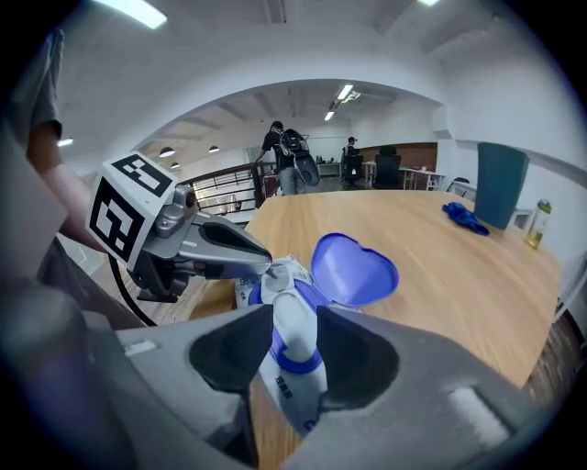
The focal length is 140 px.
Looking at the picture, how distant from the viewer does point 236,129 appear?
462.6 cm

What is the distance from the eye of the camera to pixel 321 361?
85 millimetres

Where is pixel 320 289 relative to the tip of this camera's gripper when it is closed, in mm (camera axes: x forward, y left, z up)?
(39, -34, -7)

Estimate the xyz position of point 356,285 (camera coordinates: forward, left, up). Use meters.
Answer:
(0.133, -0.063, -0.053)

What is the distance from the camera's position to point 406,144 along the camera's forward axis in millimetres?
2626

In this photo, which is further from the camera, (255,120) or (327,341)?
(255,120)

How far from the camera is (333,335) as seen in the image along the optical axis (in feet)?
0.263

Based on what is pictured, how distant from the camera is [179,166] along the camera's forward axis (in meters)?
4.663

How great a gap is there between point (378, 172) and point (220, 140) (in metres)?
6.011

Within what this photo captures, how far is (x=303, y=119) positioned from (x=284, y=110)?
82.7 cm

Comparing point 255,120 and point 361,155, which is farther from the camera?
point 255,120

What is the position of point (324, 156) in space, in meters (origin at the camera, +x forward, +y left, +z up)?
(5.214, -1.167, 3.286)

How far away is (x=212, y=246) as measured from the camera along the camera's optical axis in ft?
0.417

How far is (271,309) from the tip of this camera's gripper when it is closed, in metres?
0.017

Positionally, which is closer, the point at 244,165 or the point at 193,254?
the point at 193,254

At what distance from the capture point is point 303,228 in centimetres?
34.6

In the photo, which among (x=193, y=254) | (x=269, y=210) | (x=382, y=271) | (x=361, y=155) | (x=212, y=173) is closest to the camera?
(x=193, y=254)

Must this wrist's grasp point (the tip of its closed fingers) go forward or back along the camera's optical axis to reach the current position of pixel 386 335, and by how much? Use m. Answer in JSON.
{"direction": "back", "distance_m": 0.055}

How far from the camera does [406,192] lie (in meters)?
0.589

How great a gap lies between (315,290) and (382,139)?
5243 mm

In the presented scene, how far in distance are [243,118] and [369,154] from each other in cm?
504.4

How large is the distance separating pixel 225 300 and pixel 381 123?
5434mm

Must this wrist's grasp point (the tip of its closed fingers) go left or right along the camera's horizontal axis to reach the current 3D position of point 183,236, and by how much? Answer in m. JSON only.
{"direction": "left", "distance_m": 0.102}

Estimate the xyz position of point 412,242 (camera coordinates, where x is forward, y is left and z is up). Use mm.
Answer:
(241, -245, -15)

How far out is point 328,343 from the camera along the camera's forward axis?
84 millimetres

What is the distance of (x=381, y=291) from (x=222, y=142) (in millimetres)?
6894

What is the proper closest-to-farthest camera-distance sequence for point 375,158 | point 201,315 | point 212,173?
point 201,315, point 212,173, point 375,158
